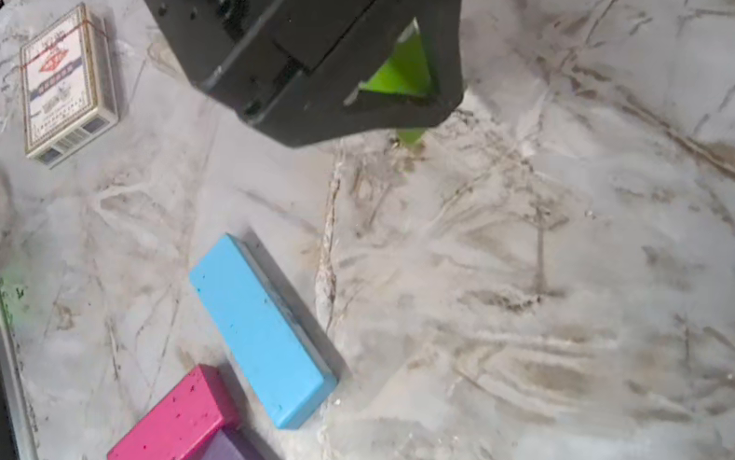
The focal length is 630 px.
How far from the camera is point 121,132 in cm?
37.2

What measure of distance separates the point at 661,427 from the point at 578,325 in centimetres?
4.0

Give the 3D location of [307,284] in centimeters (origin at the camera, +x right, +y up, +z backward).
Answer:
(-2.8, -2.2, -29.5)

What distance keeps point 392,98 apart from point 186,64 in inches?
2.72

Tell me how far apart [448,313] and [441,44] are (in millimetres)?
117

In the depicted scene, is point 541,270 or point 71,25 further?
point 71,25

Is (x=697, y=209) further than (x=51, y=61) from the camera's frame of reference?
No

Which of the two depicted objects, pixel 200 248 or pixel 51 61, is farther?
pixel 51 61

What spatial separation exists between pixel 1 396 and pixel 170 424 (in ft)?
0.42

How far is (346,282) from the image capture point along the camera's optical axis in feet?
0.94

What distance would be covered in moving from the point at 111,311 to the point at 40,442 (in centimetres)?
7.0

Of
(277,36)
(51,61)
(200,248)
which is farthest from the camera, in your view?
(51,61)

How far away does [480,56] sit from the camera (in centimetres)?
29.0

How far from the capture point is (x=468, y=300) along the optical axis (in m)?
0.26

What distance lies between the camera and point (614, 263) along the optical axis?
0.24 meters

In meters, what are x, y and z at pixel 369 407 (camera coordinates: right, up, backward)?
(0.000, -0.067, -0.268)

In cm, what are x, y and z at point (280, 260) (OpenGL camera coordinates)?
(-4.2, -1.2, -30.4)

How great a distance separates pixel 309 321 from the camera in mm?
289

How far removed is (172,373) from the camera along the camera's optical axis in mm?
310

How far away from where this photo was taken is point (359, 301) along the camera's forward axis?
0.28 meters

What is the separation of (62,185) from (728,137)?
13.94 inches

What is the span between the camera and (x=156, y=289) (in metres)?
0.33

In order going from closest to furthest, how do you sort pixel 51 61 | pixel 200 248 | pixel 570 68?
pixel 570 68 → pixel 200 248 → pixel 51 61
